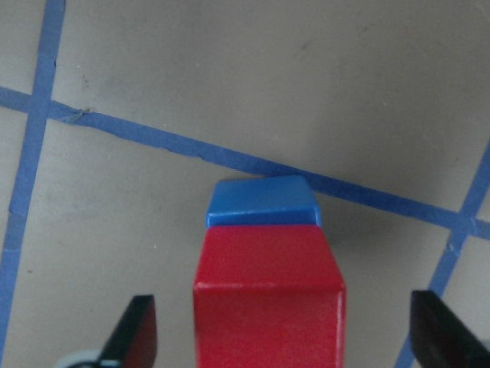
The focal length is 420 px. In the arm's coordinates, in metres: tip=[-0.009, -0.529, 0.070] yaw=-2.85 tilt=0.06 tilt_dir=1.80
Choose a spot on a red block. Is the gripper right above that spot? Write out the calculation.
Red block: pixel (270, 295)
Where the gripper would land: (280, 305)
Error right in the picture: about -0.006 m
Error up in the picture: about 0.016 m
Picture right, in the arm's axes = (cos(yaw), sin(yaw)) = (cos(-2.85), sin(-2.85)) = (-0.958, -0.287)
Picture up, in the arm's axes = (-sin(yaw), cos(yaw)) = (0.287, -0.958)
Move = error right * picture right + error up * picture up = -0.006 * (-0.958, -0.287) + 0.016 * (0.287, -0.958) = (0.010, -0.014) m
Target = tip + move = (-0.009, -0.529) + (0.010, -0.014) = (0.001, -0.543) m
Distance to move = sqrt(0.010^2 + (-0.014)^2) = 0.017 m
Lined up (within 0.02 m)? 0.017 < 0.02, so yes
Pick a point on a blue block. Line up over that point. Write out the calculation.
Blue block: pixel (263, 203)
Where the gripper would land: (280, 305)
Error right in the picture: about -0.006 m
Error up in the picture: about 0.031 m
Picture right, in the arm's axes = (cos(yaw), sin(yaw)) = (cos(-2.85), sin(-2.85)) = (-0.958, -0.287)
Picture up, in the arm's axes = (-sin(yaw), cos(yaw)) = (0.287, -0.958)
Move = error right * picture right + error up * picture up = -0.006 * (-0.958, -0.287) + 0.031 * (0.287, -0.958) = (0.015, -0.028) m
Target = tip + move = (-0.009, -0.529) + (0.015, -0.028) = (0.006, -0.557) m
Distance to move = sqrt(0.015^2 + (-0.028)^2) = 0.032 m
Lined up before moving (within 0.02 m)? 0.032 >= 0.02, so no
